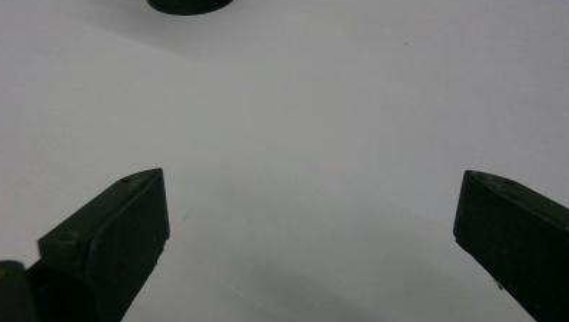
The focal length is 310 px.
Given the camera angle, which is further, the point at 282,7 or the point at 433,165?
the point at 282,7

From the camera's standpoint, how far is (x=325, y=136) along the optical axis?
0.597 ft

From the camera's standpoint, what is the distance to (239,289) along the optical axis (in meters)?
0.129

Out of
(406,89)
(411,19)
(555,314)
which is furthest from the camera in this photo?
(411,19)

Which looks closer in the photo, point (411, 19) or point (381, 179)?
point (381, 179)

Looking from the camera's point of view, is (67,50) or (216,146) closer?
(216,146)

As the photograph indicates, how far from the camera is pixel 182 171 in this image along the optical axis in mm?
165

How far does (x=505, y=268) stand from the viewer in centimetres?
7.4

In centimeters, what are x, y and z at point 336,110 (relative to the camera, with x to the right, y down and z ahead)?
(3.3, -3.1, 19.6)

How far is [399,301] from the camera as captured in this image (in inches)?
5.01

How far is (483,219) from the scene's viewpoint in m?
0.079

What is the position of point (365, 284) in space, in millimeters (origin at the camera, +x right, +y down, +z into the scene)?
(34, 52, 131)

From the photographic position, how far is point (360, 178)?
165 mm

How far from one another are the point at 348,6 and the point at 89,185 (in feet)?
0.820

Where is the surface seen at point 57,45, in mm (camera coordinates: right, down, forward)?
(-173, -89, 234)

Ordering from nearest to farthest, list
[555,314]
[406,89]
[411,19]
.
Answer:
[555,314]
[406,89]
[411,19]

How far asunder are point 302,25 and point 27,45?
213 mm

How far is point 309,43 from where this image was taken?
242mm

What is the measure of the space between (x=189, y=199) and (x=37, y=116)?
0.118 metres

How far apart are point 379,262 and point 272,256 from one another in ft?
0.155

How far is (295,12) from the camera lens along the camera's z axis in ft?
0.891

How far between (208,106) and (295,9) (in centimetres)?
14.0

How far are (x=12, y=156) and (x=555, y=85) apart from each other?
1.132 ft
